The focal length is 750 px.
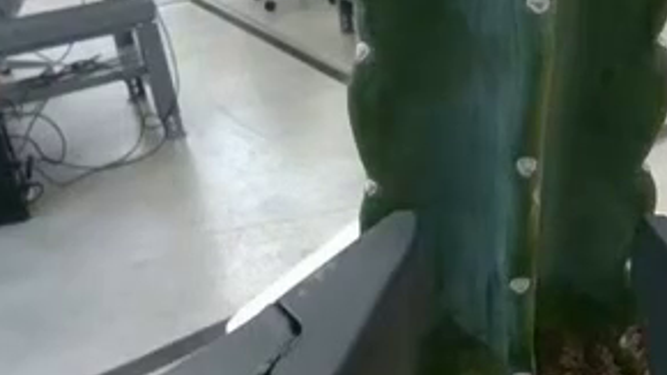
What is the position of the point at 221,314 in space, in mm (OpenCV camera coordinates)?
(-258, 304, 1927)

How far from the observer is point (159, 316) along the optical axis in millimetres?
1968

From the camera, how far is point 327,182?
2.421m

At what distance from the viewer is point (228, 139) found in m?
2.830

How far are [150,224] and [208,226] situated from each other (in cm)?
18.5

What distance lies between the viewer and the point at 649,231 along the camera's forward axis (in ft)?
0.303

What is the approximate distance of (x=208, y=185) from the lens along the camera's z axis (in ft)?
8.348

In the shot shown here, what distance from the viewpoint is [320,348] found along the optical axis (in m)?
0.069

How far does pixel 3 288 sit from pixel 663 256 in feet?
7.627

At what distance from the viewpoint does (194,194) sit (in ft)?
8.240

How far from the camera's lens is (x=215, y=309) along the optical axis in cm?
194.1

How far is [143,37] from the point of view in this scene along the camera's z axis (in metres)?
2.815

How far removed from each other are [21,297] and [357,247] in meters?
2.222

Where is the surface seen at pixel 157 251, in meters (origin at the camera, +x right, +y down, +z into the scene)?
(-0.476, 0.175, 2.236)

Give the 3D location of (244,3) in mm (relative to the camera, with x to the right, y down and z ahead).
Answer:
(-482, -1041, 4288)
